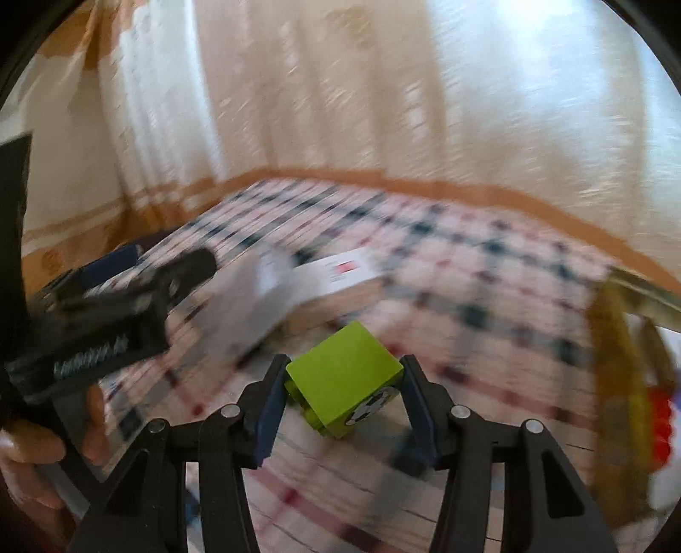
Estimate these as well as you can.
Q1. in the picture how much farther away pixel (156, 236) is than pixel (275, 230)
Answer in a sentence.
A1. How much farther pixel (156, 236) is than pixel (275, 230) from the camera: 0.452 meters.

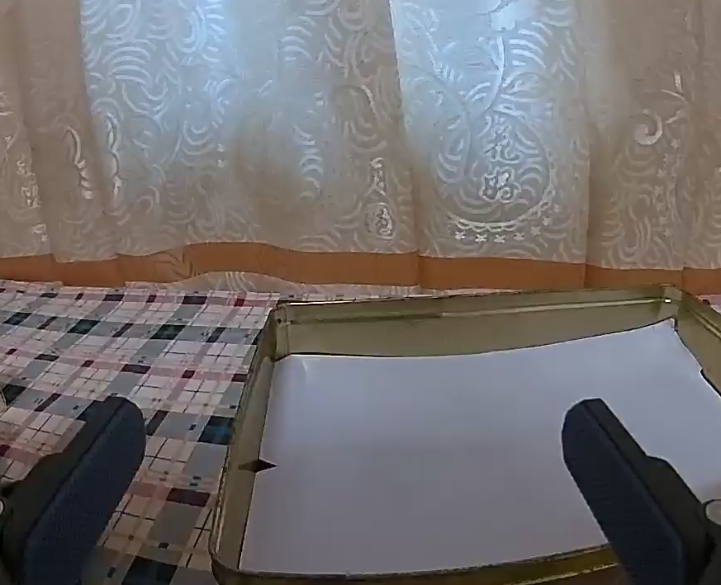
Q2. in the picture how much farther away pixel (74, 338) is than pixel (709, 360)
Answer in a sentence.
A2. How much farther pixel (74, 338) is than pixel (709, 360) from the camera: 0.088 meters.

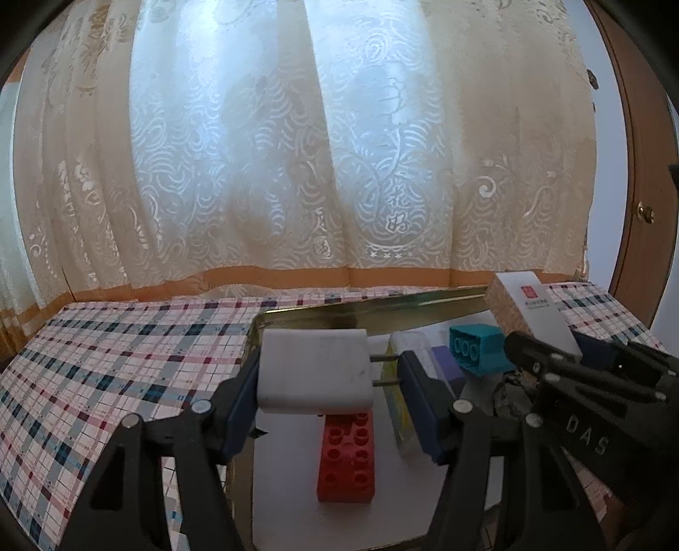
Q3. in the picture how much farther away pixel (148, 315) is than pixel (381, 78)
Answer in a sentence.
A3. How much farther pixel (148, 315) is than pixel (381, 78) from the camera: 0.104 meters.

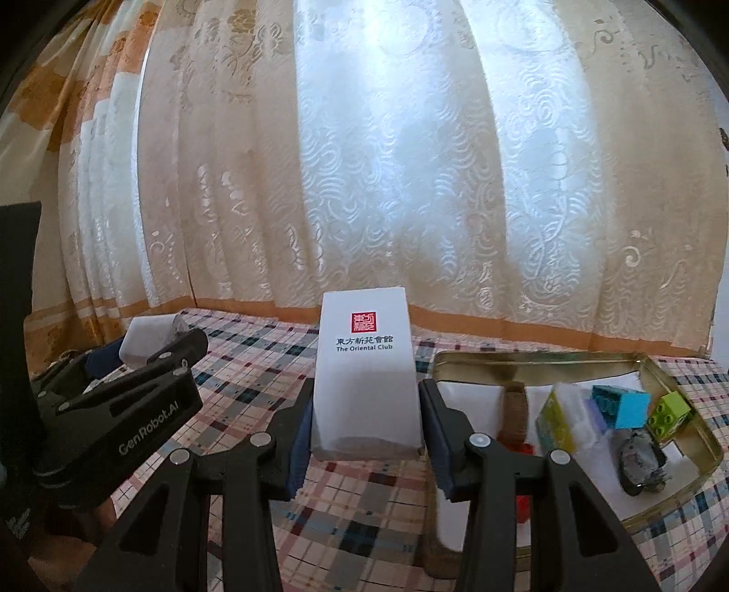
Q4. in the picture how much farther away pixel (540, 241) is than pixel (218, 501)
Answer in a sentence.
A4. How much farther pixel (540, 241) is than pixel (218, 501) from the camera: 0.141 meters.

